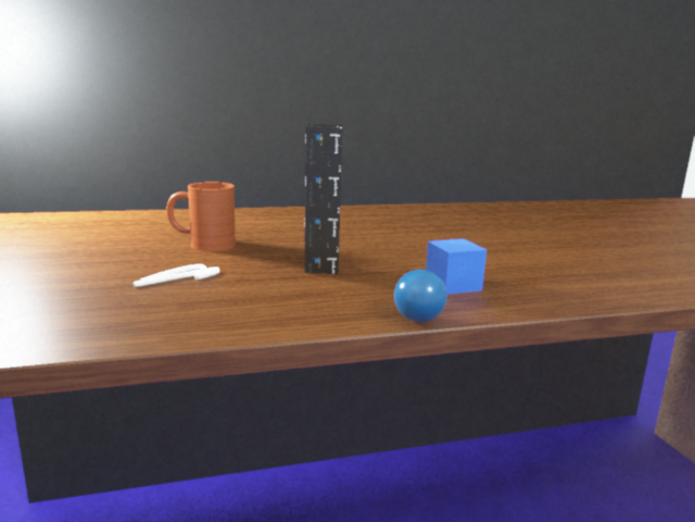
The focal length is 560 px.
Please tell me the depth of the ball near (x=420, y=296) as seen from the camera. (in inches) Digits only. 22.7
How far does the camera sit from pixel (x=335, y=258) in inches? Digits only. 29.5
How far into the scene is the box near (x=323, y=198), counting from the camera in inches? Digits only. 28.6
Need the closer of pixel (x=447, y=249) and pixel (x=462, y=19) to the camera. pixel (x=447, y=249)
